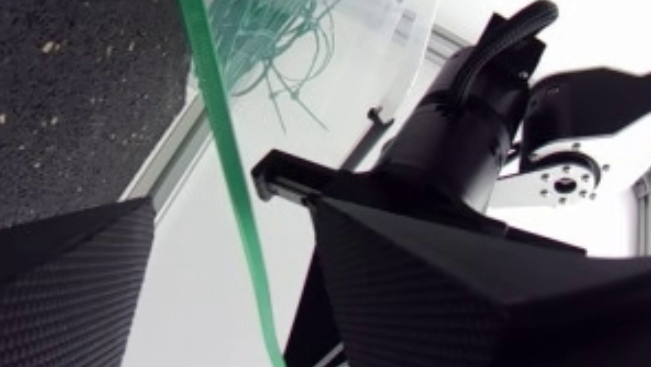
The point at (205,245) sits 55 centimeters from the camera.
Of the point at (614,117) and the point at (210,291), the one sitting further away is the point at (210,291).
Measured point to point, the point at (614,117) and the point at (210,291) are 44 centimeters apart.
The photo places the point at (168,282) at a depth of 52 centimeters.
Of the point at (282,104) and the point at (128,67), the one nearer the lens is the point at (128,67).
